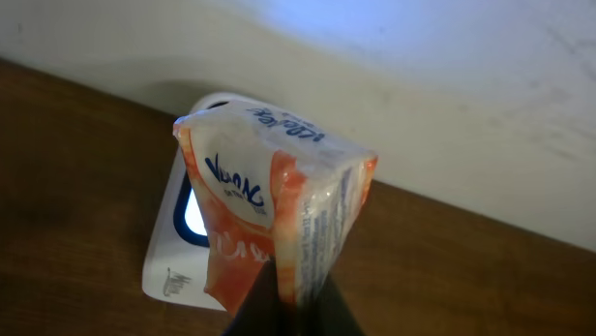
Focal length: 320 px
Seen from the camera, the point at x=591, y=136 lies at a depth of 245 millimetres.
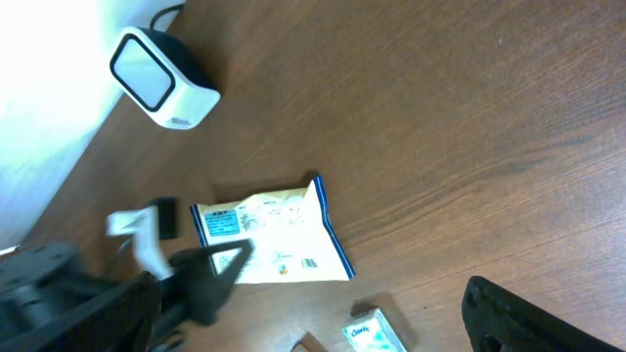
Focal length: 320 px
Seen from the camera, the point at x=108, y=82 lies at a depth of 522 millimetres.
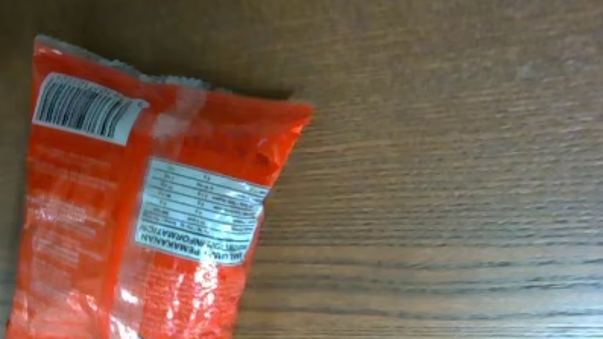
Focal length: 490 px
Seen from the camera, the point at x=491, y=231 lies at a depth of 188 millimetres.
